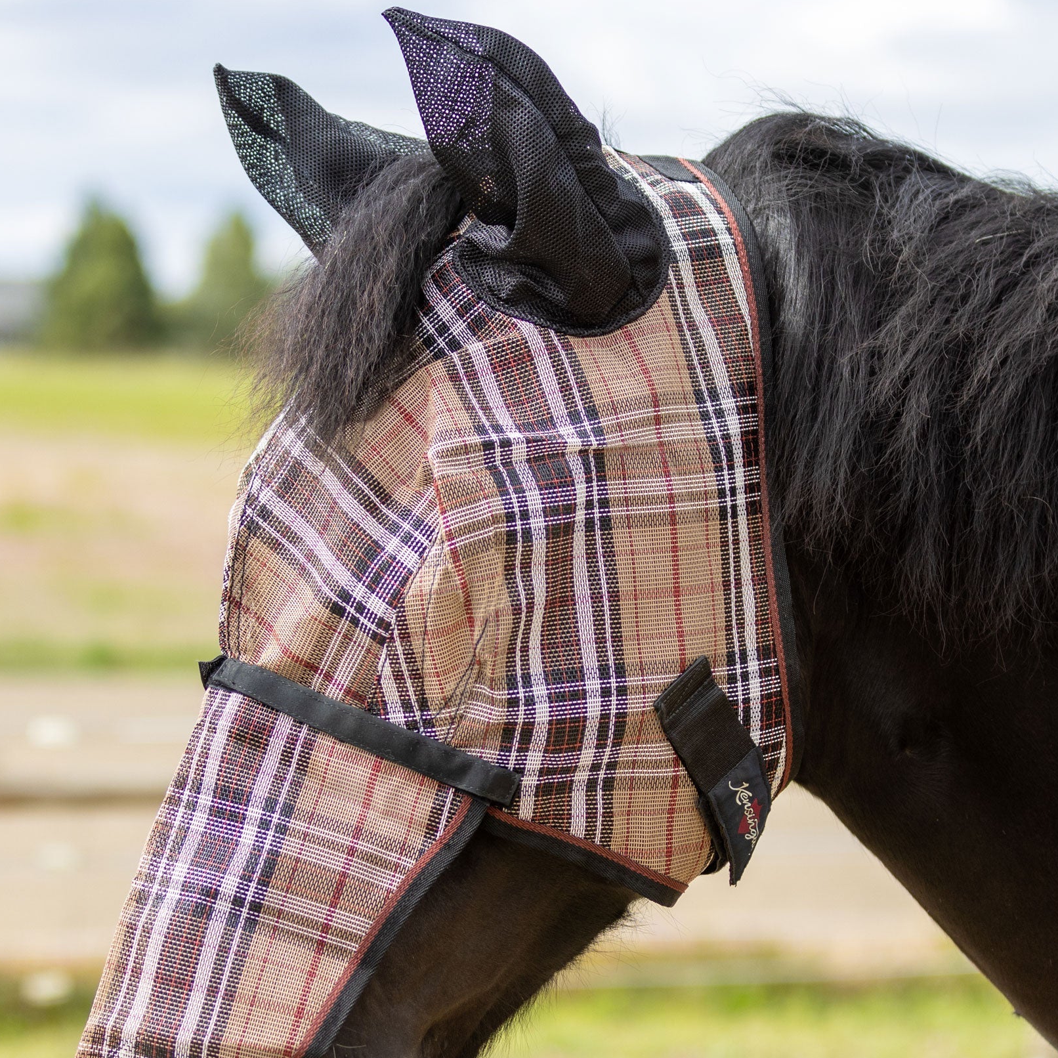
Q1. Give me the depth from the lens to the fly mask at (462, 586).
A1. 43.5 inches

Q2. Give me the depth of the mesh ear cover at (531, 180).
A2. 42.7 inches

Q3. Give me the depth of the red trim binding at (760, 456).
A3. 44.9 inches

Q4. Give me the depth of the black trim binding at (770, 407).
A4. 45.6 inches

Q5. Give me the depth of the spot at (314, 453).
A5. 45.3 inches

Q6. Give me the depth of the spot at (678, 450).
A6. 44.4 inches

